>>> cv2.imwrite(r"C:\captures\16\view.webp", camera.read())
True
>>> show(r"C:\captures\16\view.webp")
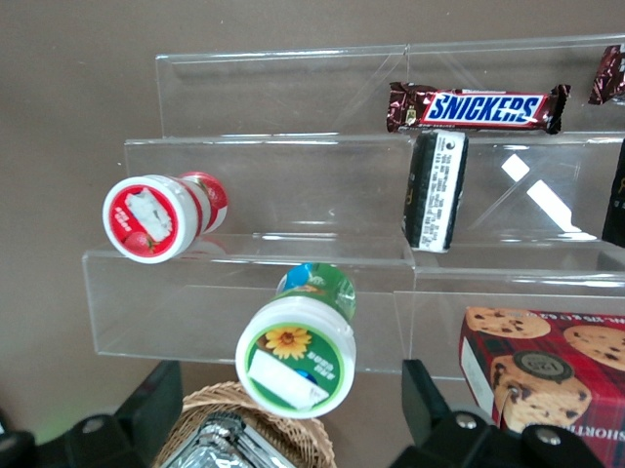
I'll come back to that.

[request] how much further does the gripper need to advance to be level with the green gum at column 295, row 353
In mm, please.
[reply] 11 millimeters
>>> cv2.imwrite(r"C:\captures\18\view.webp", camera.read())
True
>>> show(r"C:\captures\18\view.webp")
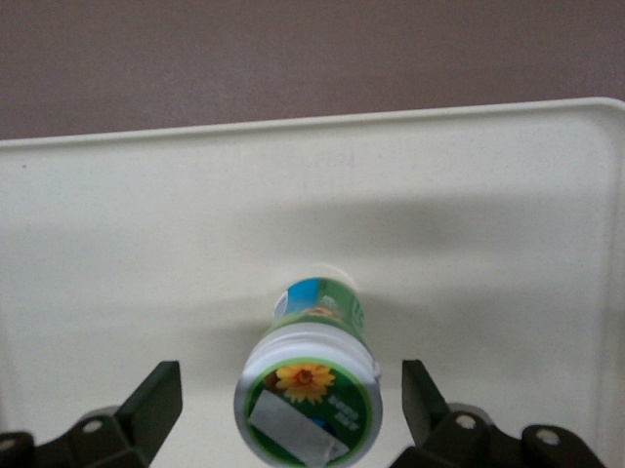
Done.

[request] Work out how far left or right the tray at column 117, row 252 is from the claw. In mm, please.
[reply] Left 106 millimeters
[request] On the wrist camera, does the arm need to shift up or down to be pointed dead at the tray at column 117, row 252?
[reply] Up
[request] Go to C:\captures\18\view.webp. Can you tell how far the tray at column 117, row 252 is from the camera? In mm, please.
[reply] 216 millimeters
